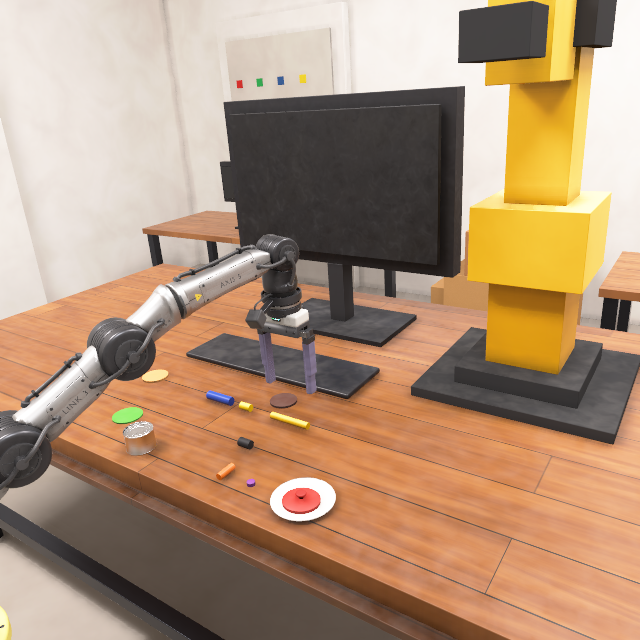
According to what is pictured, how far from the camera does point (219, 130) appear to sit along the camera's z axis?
16.725 feet

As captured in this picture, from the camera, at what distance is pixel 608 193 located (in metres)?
1.378

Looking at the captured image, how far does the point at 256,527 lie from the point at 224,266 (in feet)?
1.694

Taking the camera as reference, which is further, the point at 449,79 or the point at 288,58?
the point at 288,58

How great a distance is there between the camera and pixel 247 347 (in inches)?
71.54

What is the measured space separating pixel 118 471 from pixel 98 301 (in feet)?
4.118

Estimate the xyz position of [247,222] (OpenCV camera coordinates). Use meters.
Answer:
(-0.255, -0.343, 2.028)

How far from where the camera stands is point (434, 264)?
5.510ft

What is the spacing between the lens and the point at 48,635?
5.950ft

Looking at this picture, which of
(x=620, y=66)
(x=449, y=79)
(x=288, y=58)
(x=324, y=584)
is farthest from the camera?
(x=288, y=58)

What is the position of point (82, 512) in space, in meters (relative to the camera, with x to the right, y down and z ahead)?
(-0.970, 0.786, 2.355)

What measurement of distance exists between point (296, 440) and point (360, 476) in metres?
0.203

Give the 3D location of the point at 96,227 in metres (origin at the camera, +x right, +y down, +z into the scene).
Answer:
(-1.848, -0.765, 4.769)

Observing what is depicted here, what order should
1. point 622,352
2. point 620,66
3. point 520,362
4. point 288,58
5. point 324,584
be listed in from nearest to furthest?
point 324,584 → point 520,362 → point 622,352 → point 620,66 → point 288,58

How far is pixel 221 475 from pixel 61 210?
3920 millimetres

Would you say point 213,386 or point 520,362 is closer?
point 520,362

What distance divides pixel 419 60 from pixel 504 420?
3.250 meters

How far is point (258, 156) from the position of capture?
1902 millimetres

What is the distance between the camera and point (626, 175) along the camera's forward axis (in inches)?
136.40

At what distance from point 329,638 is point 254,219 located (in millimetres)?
1360

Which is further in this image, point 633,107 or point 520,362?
point 633,107

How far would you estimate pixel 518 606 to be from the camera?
0.882 m

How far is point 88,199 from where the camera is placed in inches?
183.82
